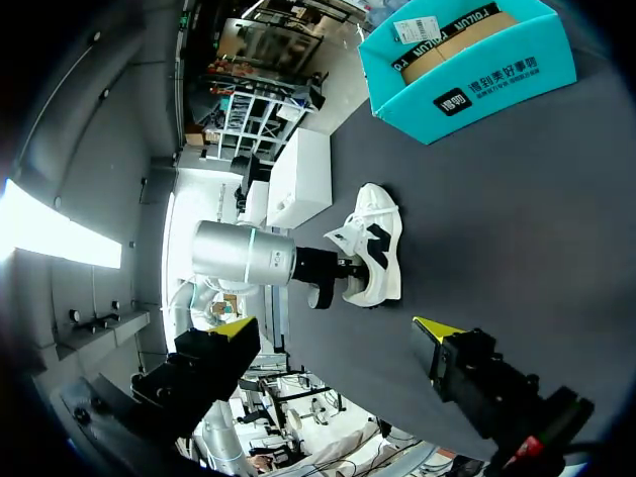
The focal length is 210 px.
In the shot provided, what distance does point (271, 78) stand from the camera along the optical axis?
2.73 metres

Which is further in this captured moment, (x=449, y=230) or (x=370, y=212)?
(x=370, y=212)

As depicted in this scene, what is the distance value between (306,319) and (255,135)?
411.9 centimetres

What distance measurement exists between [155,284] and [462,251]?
5245mm

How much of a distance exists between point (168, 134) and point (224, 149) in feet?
5.19

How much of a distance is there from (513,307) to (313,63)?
5.14 m

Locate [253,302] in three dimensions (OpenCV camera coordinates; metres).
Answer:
(-0.690, 0.668, 2.094)

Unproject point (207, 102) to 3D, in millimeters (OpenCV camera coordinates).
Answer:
(-1835, -2192, 2581)

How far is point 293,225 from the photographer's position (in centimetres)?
100.0

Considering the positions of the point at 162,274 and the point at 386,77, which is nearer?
the point at 386,77

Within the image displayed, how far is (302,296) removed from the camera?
911mm

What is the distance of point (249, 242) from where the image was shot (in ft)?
1.11

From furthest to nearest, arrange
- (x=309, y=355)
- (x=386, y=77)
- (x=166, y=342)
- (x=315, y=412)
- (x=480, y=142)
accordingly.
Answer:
(x=166, y=342)
(x=315, y=412)
(x=309, y=355)
(x=386, y=77)
(x=480, y=142)

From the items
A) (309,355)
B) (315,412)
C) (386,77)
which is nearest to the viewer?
(386,77)

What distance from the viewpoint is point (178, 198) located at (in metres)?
4.24

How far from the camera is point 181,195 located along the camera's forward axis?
4276 mm

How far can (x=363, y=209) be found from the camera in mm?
450

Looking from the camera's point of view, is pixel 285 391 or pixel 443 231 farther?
pixel 285 391

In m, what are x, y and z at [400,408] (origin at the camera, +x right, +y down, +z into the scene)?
(0.190, 0.413, 0.360)

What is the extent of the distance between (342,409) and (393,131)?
2431 millimetres

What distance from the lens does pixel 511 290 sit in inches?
8.49

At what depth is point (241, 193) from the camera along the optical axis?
440.3 centimetres

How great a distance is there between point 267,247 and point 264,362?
2.25 metres
